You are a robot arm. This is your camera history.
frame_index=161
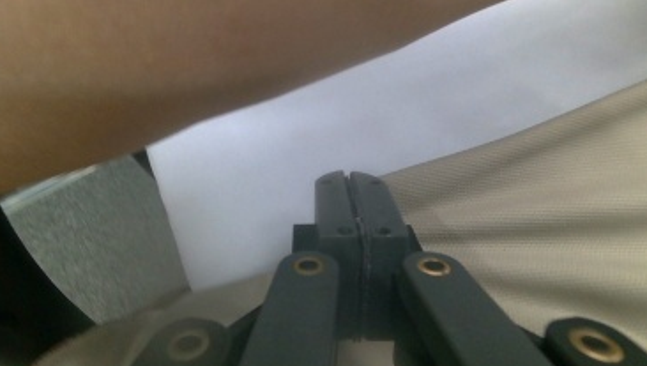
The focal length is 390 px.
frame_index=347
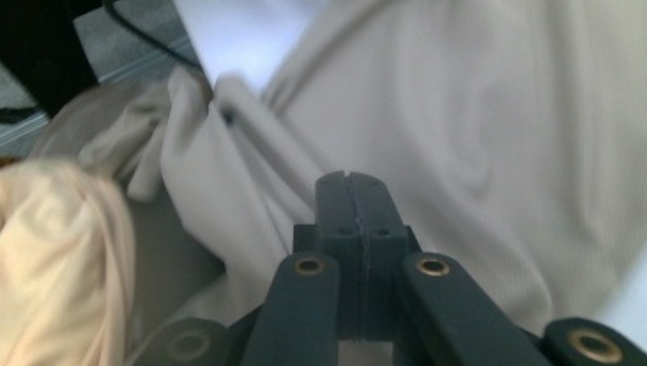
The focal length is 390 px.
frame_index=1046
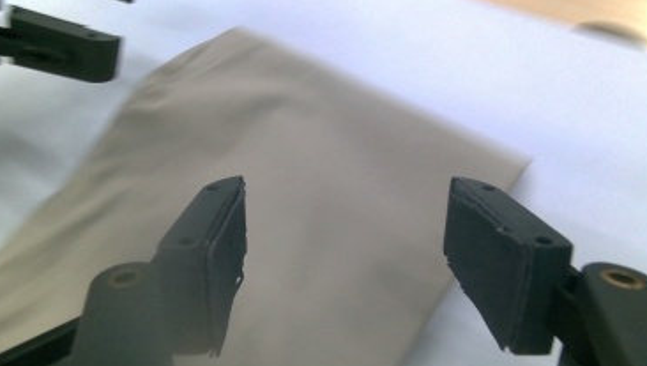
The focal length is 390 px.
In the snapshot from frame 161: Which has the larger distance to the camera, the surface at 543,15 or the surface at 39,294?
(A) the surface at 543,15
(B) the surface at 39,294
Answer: B
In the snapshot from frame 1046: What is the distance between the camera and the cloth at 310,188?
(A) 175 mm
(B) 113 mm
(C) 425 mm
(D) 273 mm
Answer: A
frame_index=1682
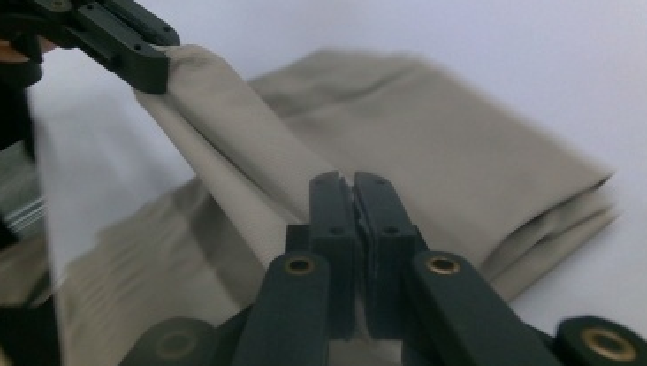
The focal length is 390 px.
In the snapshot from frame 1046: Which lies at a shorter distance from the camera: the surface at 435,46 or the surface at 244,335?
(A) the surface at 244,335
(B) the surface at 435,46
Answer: A
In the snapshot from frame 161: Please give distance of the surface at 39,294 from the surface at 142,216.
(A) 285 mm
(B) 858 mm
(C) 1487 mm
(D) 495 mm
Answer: B
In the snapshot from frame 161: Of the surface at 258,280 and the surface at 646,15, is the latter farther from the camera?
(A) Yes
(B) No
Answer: A
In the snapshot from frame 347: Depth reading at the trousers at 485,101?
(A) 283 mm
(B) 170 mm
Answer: B
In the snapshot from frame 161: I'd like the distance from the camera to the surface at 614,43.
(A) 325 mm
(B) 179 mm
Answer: B
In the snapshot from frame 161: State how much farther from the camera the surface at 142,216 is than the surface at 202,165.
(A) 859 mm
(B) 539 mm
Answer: A
